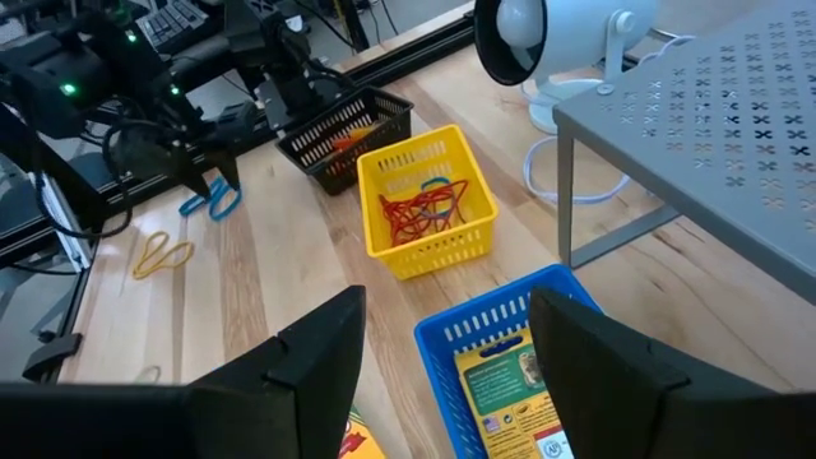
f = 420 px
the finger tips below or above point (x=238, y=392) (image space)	above
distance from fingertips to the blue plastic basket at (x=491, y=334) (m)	0.206
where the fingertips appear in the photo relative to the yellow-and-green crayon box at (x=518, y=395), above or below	above
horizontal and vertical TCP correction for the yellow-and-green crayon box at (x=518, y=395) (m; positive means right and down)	(+0.061, +0.138)
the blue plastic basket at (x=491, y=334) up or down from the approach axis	down
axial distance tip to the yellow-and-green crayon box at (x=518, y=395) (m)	0.117
